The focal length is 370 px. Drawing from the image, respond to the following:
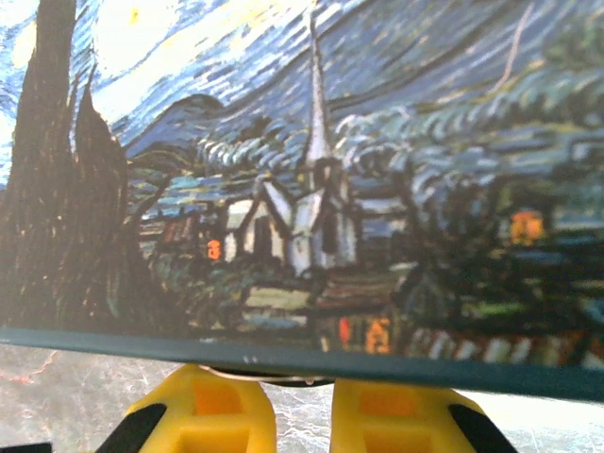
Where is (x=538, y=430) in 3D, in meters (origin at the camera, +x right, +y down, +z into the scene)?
(0.093, 0.083, 0.146)

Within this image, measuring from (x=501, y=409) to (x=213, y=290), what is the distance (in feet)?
0.479

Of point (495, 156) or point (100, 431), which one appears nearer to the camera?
point (495, 156)

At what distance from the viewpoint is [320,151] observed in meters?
0.058

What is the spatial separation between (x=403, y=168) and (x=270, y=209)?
0.022 m

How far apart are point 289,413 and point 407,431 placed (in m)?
0.166

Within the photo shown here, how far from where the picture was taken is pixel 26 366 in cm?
31.1

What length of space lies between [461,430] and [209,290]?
0.043 metres

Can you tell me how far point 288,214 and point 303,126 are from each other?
0.58 inches

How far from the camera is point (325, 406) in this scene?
188 millimetres

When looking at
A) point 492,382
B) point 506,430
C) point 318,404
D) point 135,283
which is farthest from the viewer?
point 318,404

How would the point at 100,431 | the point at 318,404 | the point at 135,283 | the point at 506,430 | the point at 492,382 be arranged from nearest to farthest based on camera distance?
the point at 492,382
the point at 135,283
the point at 506,430
the point at 318,404
the point at 100,431

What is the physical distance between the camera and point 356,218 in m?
0.054

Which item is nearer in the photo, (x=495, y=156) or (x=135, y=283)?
(x=495, y=156)

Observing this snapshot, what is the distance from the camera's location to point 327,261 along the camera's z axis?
2.13 inches

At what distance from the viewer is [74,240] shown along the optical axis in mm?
82

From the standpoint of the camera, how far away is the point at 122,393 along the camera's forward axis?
260 millimetres

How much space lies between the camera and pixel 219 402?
0.063 meters

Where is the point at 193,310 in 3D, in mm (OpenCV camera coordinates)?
(-19, 15, 64)

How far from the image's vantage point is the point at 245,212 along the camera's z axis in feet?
0.204

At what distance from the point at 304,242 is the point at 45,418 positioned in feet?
1.248

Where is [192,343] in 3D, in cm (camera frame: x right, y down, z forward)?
(-1.9, 2.0, 6.3)

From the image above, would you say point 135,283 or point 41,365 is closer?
point 135,283
